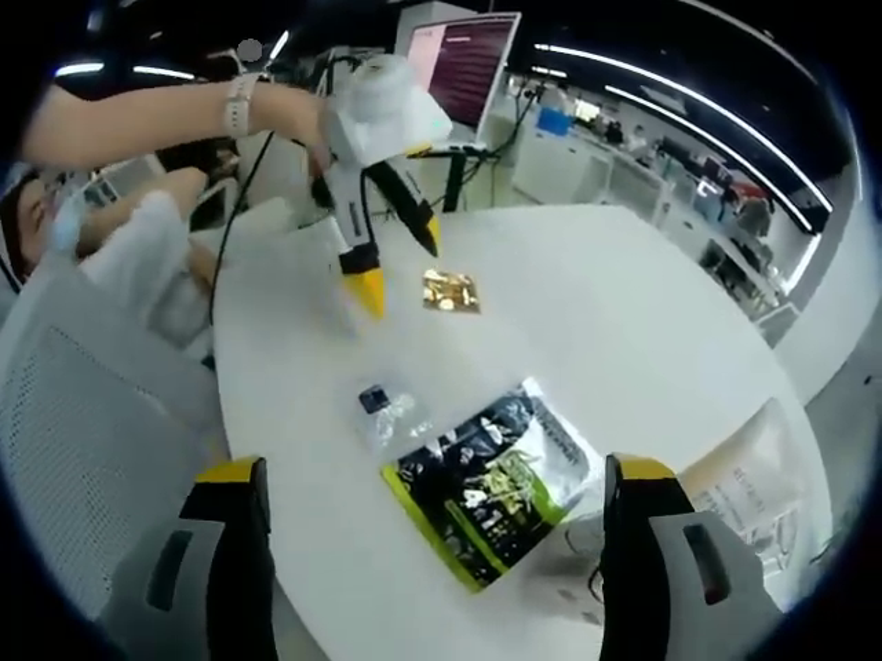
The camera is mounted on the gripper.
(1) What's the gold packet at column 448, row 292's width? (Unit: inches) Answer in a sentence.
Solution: Measured across, the gold packet at column 448, row 292 comes to 2.4 inches.
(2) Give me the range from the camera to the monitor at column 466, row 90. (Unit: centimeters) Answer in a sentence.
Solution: Looking through the camera, the monitor at column 466, row 90 is about 34.9 centimeters away.
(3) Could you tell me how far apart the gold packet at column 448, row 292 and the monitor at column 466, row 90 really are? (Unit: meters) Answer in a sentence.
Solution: The estimated distance from the monitor at column 466, row 90 to the gold packet at column 448, row 292 is 0.346 meters.
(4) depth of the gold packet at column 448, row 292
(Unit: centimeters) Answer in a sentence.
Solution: Measured from the camera, the gold packet at column 448, row 292 is 33.6 centimeters away.
